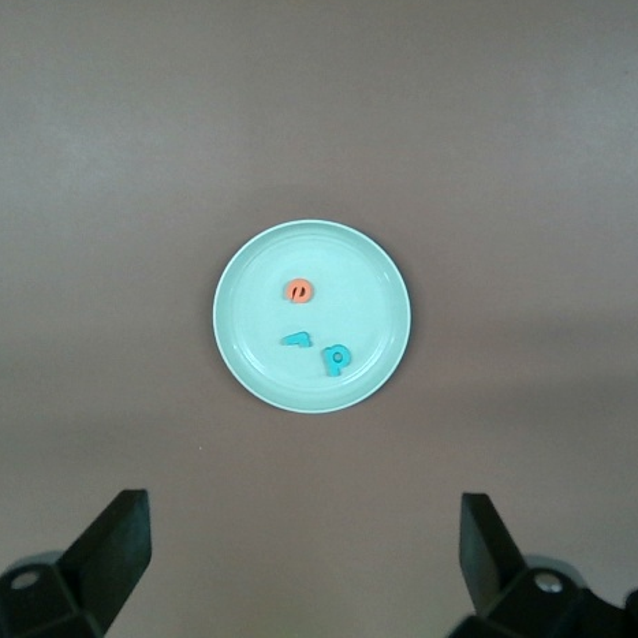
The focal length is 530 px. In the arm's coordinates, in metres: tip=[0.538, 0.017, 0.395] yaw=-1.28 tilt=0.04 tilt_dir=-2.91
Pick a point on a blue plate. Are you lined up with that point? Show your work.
Blue plate: at (312, 344)
Where the gripper would land: (331, 312)
Offset right in the picture ≈ -0.021 m
Offset up in the picture ≈ -0.034 m
Picture right, in the arm's axes = (cos(yaw), sin(yaw)) = (cos(-1.28), sin(-1.28)) = (0.287, -0.958)
Picture up, in the arm's axes = (-sin(yaw), cos(yaw)) = (0.958, 0.287)
Move = offset right * picture right + offset up * picture up = -0.021 * (0.287, -0.958) + (-0.034) * (0.958, 0.287) = (-0.039, 0.010) m
New position = tip + move = (0.538, 0.017) + (-0.039, 0.010) = (0.499, 0.027) m
Length of the move = sqrt((-0.039)^2 + 0.010^2) = 0.040 m
Lined up (within 0.02 m)? 0.040 >= 0.02, so no
